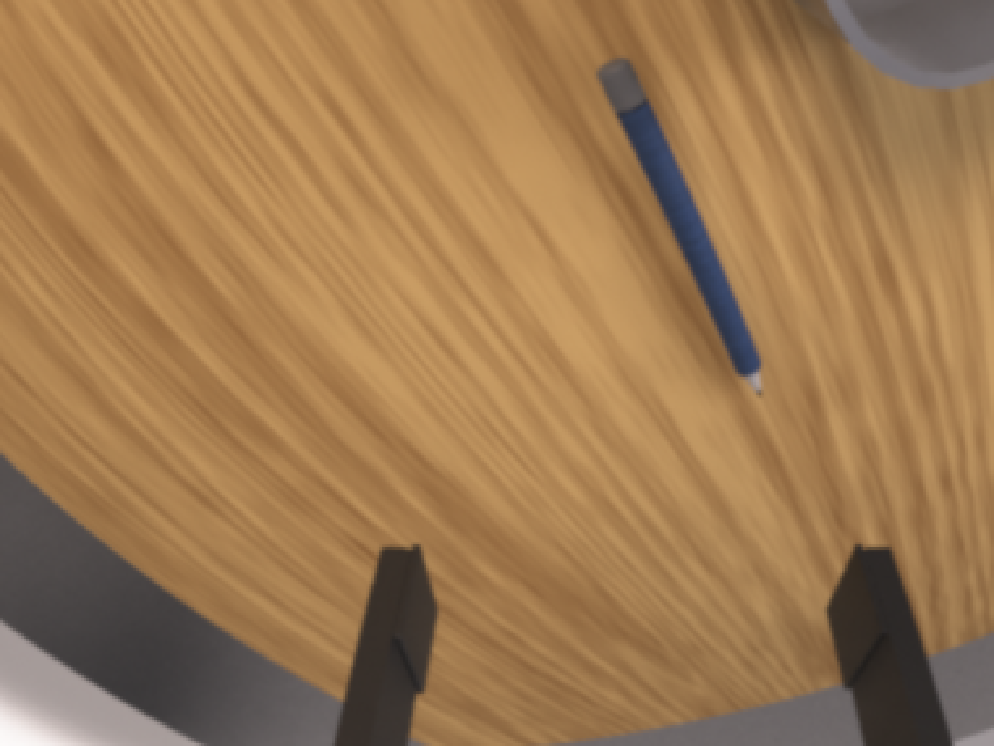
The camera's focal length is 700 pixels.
My fingers vs the pen at <681, 213>: how far apart, left to right? Answer: Right 1.6cm.
Measure how far pixel <414, 163> is from the gripper's fingertips. Answer: 13.5cm.
How far away is pixel <553, 679> from the hand's fingertips? Answer: 33.5cm.
Is the pen at <681, 213> beyond where the jaws end up after a 21cm advance along their pointing direction? Answer yes or no. Answer: No.
